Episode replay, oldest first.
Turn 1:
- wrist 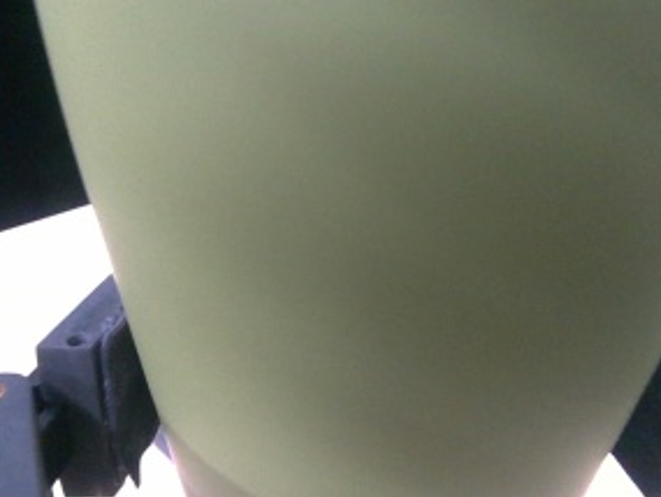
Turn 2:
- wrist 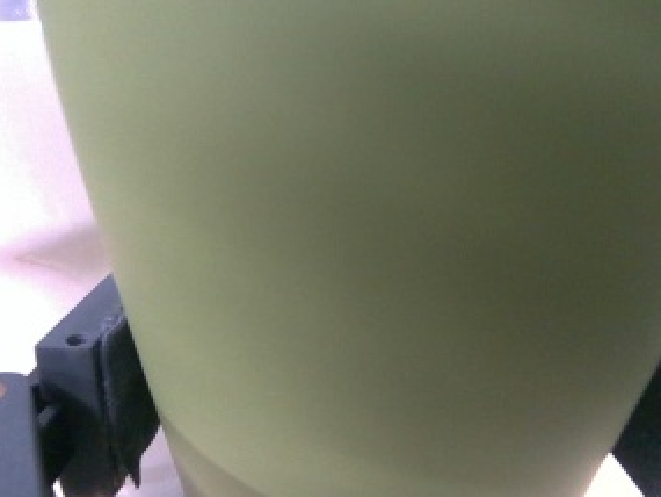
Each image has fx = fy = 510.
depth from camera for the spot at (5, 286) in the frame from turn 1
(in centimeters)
Approximately 42.8 cm
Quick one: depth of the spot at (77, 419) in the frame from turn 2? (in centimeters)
Approximately 6.9 cm
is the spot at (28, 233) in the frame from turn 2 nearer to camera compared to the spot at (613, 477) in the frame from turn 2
Yep
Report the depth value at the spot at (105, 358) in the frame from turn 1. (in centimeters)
Approximately 6.7 cm
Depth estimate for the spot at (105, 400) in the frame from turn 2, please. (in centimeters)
Approximately 6.9 cm
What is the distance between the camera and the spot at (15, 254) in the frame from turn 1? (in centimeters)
Approximately 47.1 cm
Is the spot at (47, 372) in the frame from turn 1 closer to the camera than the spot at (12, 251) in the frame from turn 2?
Yep
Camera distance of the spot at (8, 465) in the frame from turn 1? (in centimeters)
Approximately 5.1 cm
